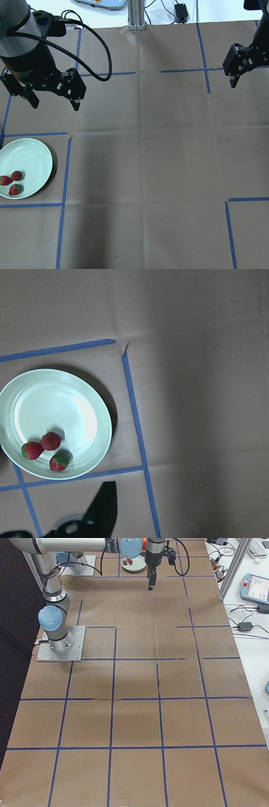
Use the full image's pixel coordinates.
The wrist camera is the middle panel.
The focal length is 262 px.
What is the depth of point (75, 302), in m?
0.411
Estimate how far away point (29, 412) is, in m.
0.456
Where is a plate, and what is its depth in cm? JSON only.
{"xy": [49, 404], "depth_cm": 45.4}
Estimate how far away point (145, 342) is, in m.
0.433
